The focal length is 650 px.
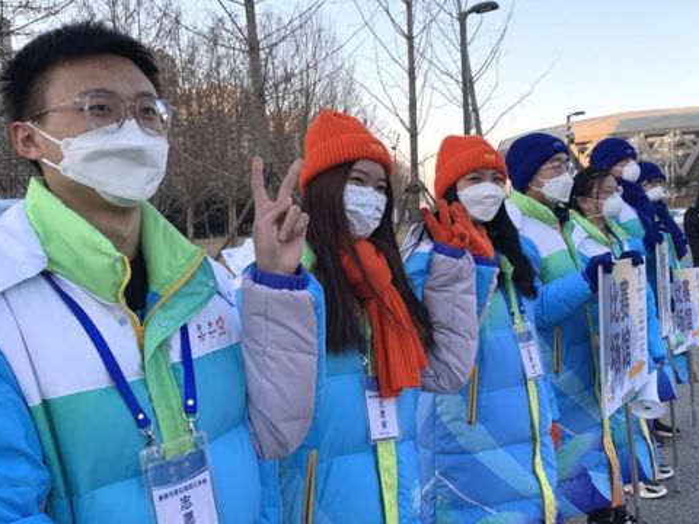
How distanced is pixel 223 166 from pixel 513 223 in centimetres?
650

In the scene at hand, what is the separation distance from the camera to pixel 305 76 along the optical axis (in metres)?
9.47

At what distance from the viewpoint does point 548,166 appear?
3632 mm

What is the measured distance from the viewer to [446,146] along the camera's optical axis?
125 inches

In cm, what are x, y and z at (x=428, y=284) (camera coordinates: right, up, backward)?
(29, -8, -239)

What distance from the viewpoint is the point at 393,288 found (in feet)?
7.21

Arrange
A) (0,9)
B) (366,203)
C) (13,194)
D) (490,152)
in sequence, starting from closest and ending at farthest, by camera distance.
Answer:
(366,203) → (490,152) → (0,9) → (13,194)

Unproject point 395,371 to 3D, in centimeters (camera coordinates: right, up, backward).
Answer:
(14, -34, -203)

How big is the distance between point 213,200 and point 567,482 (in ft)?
94.3

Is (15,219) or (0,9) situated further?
(0,9)

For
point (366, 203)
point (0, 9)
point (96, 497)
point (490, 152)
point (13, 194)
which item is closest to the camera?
point (96, 497)

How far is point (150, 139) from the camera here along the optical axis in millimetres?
1463

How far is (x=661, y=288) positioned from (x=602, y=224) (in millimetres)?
614

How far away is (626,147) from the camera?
5.25 meters

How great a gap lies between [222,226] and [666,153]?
5114cm

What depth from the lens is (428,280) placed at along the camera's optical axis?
7.86 ft

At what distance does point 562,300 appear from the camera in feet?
9.99

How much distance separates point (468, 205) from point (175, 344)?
1.92 metres

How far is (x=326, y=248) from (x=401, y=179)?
14.2 metres

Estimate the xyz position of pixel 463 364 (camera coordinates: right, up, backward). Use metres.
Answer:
(0.40, -0.36, -2.30)

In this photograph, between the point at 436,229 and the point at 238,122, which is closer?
the point at 436,229

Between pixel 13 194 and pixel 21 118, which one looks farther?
pixel 13 194

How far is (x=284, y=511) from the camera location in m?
1.89
